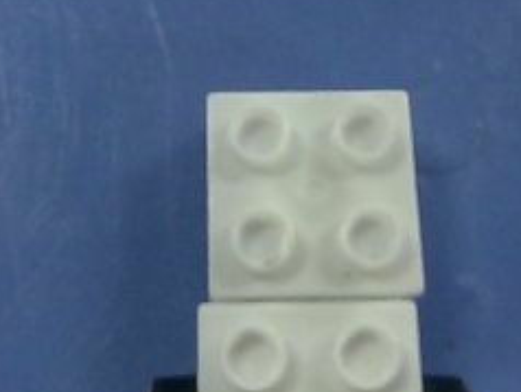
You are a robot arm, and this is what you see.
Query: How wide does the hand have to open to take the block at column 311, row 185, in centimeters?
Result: 3.1 cm
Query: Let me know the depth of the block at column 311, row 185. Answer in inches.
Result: 6.1 in
